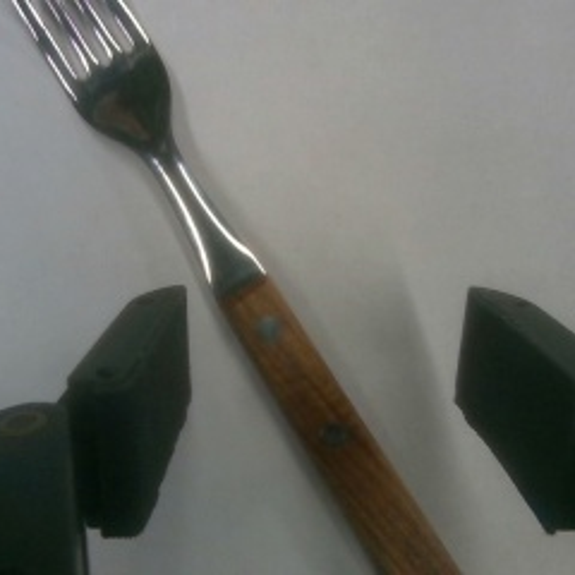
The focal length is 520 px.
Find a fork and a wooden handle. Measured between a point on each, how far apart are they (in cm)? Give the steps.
Fork: pixel (97, 46), depth ≈ 12.7 cm
Wooden handle: pixel (391, 528), depth ≈ 11.4 cm
Offset across the image ≈ 13.1 cm
Depth offset = 12.7 - 11.4 = 1.3 cm
Straight-line distance = sqrt(offset across the image^2 + depth offset^2) = sqrt(13.1^2 + 1.3^2) = 13.2 cm
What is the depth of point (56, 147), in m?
0.126
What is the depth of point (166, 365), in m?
0.082
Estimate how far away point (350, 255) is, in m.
0.126
